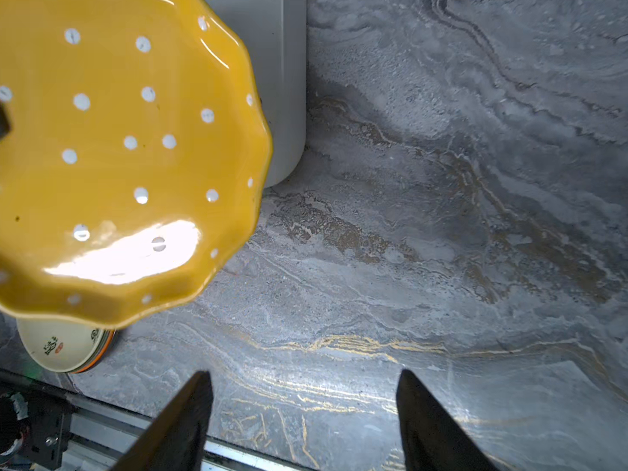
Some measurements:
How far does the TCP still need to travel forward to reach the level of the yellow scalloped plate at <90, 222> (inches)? 3.7
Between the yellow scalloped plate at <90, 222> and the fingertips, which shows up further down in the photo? the fingertips
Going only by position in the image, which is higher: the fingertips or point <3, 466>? the fingertips
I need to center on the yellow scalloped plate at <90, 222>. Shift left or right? left
